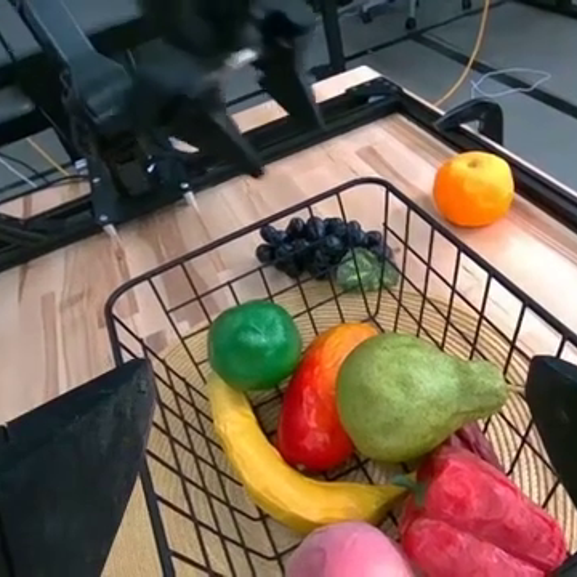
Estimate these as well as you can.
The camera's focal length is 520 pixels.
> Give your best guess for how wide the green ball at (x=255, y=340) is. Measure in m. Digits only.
0.066
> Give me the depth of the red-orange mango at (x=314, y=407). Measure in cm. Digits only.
34.4
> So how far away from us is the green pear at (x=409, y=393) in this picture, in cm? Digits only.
29.1
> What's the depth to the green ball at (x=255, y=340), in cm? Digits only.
35.2
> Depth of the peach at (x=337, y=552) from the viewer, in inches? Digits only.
9.9
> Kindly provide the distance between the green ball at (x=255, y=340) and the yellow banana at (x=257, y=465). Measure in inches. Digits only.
3.2
